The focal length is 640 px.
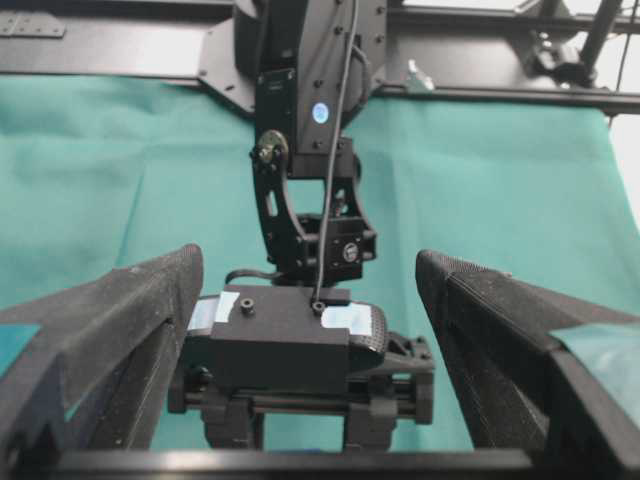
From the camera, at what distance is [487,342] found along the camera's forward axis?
118 mm

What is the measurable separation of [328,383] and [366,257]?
0.069m

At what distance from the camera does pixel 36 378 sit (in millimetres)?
88

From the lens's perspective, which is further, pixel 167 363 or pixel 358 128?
pixel 358 128

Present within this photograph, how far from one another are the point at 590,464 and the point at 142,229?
0.502 m

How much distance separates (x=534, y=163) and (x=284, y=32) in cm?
42.0

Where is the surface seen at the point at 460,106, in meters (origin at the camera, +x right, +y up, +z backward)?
(0.162, 0.139, -0.680)

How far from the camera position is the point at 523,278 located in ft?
1.772

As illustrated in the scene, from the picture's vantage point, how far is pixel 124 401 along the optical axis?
129 millimetres

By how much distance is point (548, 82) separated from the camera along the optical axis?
2.382 feet

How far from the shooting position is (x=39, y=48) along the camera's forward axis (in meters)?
0.718

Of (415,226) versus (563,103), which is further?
(563,103)

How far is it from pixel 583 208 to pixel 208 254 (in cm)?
35.1

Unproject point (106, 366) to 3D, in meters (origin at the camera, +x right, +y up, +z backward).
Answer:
(-0.033, -0.022, -0.105)

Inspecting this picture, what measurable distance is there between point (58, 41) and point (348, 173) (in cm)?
56.0

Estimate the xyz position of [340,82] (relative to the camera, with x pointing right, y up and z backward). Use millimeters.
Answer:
(15, 70, -292)

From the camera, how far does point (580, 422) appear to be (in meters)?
0.087

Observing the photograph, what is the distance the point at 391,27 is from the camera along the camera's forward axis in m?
0.781

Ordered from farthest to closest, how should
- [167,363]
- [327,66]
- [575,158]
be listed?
[575,158], [327,66], [167,363]

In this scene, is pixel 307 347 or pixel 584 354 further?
pixel 307 347

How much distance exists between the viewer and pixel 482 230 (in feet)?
1.878

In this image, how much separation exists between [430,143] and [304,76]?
381 mm

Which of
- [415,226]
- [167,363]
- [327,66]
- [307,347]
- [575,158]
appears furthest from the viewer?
[575,158]
